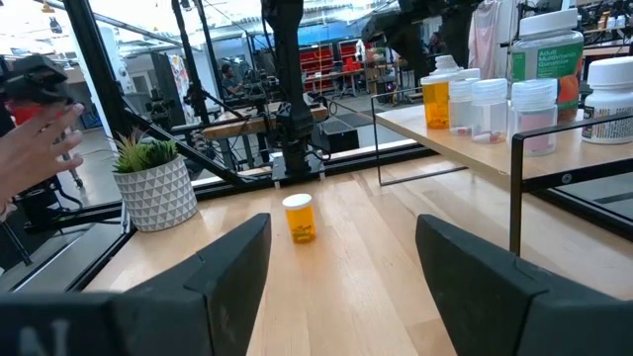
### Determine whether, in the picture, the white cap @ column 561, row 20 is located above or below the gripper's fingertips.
above

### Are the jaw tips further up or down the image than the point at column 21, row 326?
up

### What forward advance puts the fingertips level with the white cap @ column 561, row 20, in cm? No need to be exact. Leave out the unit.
27

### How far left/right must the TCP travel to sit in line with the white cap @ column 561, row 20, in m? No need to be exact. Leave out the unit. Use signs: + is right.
0.24

